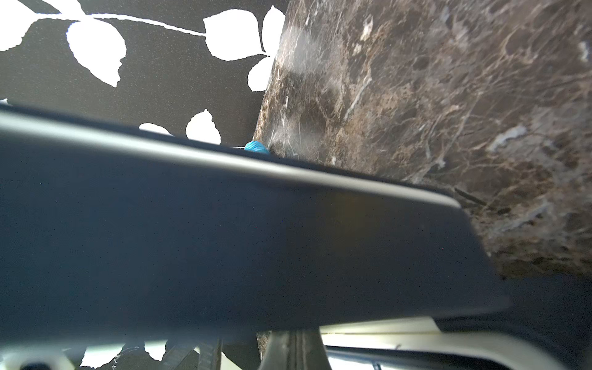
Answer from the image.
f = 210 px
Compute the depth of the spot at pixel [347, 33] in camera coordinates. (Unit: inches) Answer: That's 7.5 in.
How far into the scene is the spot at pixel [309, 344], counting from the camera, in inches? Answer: It's about 2.6 in away.
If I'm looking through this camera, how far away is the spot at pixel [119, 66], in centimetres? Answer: Depth: 31.1 cm.
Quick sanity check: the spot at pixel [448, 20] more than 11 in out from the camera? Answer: no
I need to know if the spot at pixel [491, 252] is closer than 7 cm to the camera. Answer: no
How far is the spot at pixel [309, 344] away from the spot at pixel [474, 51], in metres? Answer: Somewhere around 0.153 m.
